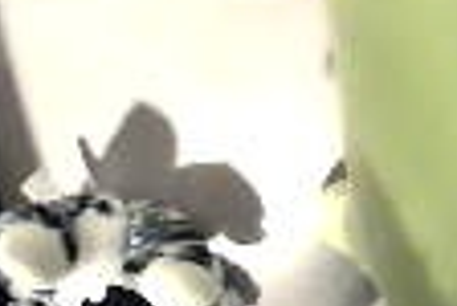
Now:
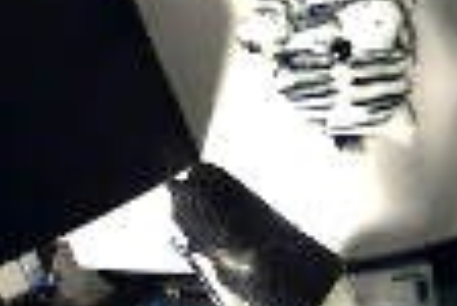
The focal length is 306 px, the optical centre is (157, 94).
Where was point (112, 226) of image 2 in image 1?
hidden
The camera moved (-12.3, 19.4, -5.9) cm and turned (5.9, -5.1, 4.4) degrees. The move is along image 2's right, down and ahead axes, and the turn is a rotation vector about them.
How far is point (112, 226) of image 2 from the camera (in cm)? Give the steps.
In image 1: hidden, so can't triangulate
Estimated depth ≈ 42.0 cm
